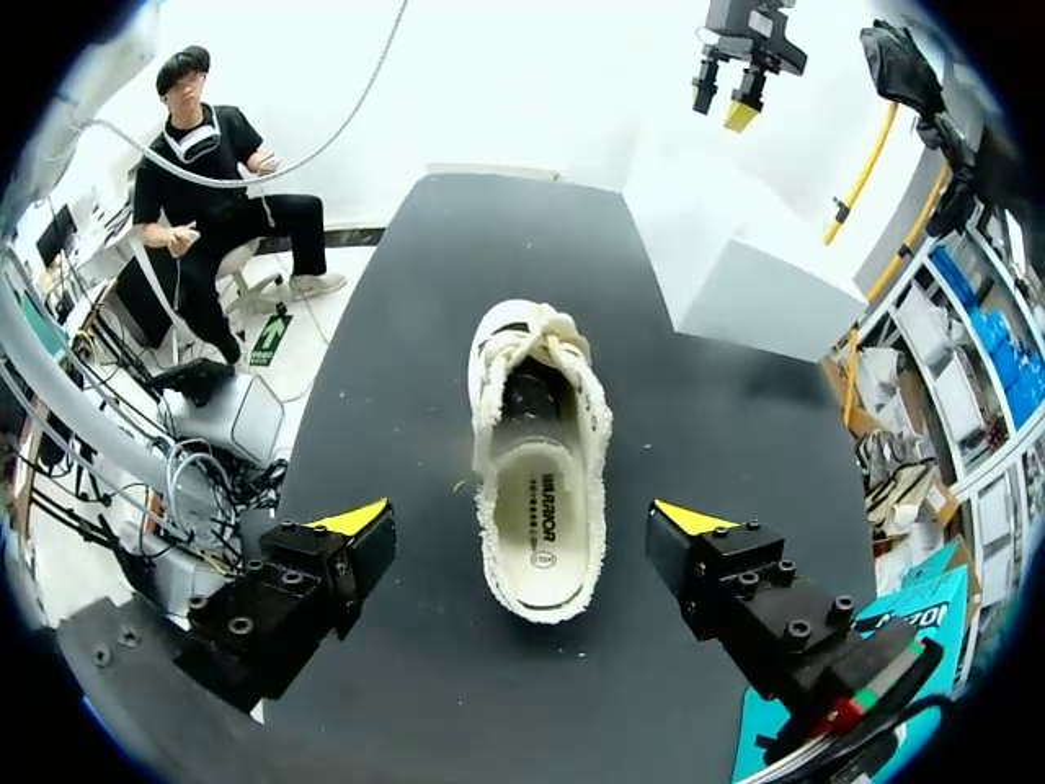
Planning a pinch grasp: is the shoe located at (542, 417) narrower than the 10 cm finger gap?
Yep.
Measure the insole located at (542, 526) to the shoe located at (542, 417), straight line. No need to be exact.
Around 8 cm.
